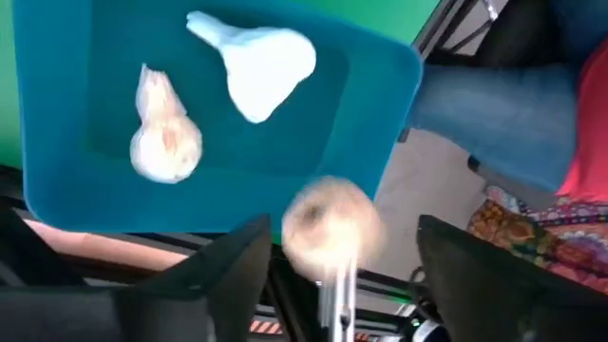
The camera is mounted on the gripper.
### To hold on to the part of the teal-blue basket at (87, 41) with a single half-width crop, which side should I cut away, left or right?
right

### A person stands in front of the camera, facing it. Which of their hands, left or right, is nearer to the teal-blue basket at (87, 41)?
right

### Relative to the garlic bulb at (167, 139), is a leftward gripper move in the camera view a move away from or toward it?
toward

